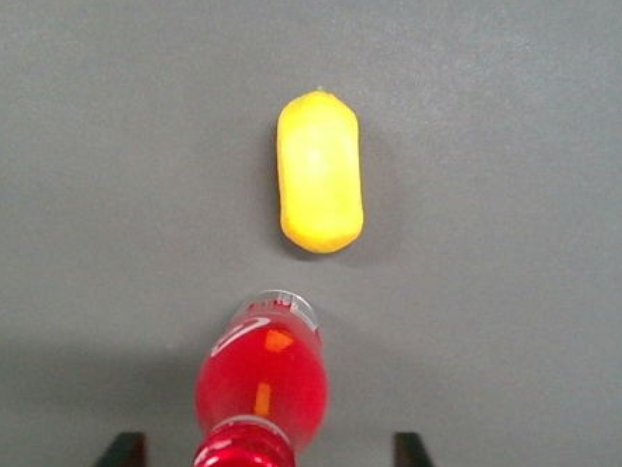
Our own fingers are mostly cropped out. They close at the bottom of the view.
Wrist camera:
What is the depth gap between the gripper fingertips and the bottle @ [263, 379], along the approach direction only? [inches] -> 1 in
